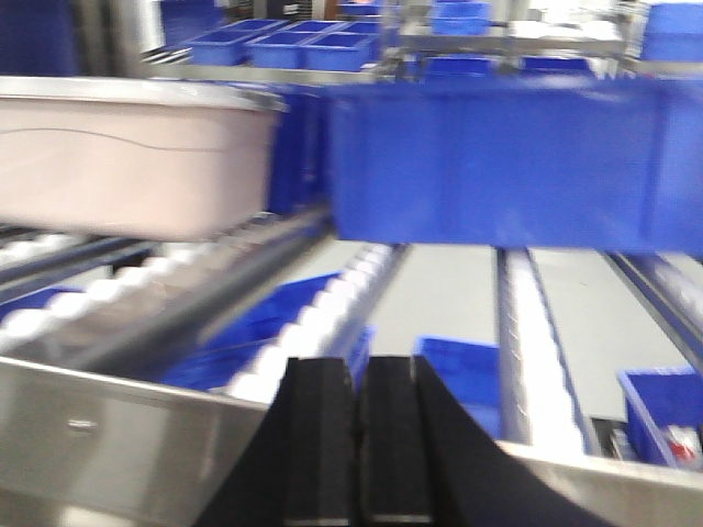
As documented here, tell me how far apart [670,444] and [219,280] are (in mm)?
978

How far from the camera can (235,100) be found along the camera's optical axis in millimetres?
506

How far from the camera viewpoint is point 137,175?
0.507 meters

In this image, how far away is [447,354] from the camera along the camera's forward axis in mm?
1238

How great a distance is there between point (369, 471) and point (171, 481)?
184 mm

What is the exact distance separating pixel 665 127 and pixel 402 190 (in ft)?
0.803

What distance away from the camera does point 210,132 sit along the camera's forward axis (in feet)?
1.641

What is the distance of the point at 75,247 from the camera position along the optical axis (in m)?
0.555

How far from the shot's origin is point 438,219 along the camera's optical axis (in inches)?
22.36

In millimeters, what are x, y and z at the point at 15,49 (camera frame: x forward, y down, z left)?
(910, -327, 557)

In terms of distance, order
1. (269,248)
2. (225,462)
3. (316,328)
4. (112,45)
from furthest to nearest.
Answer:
(112,45)
(269,248)
(316,328)
(225,462)

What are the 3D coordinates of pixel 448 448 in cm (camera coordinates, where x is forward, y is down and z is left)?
(8.1, 3.0, -1.5)

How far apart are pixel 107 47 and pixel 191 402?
91.0cm

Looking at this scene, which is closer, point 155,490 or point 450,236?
point 155,490

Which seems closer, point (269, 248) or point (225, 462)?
point (225, 462)

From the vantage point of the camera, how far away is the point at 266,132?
0.615 meters

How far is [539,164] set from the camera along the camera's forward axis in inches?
20.81

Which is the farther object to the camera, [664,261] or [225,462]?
[664,261]

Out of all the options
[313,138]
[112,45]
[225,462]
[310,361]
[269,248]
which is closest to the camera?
[310,361]

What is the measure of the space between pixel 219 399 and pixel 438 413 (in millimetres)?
153

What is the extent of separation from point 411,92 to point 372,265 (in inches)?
6.78

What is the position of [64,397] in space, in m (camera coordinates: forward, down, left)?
(0.248, 0.069, 0.130)

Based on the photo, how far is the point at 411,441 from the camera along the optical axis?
8.7 centimetres
